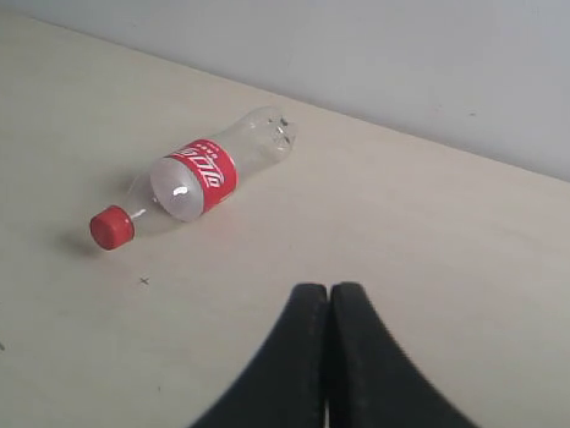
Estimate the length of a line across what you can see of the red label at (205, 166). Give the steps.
Actual size: about 5.9 cm
Edge pixels: (191, 143), (224, 198)
Size in pixels = sqrt((224 - 191)^2 + (198 - 143)^2) = 64 px
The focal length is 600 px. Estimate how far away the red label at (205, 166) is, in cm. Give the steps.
Depth = focal length * actual size / size in pixels = 600 * 5.9 / 64 = 55.3 cm
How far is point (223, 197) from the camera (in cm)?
55.0
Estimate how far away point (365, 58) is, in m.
0.725
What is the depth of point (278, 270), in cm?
50.6
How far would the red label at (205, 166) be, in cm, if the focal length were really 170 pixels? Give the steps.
Depth = focal length * actual size / size in pixels = 170 * 5.9 / 64 = 15.7 cm
